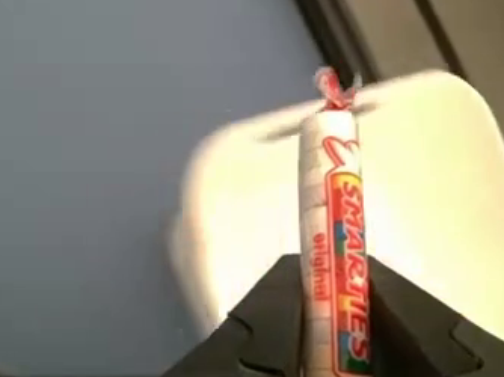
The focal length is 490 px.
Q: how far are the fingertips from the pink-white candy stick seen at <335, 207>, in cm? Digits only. 2.4
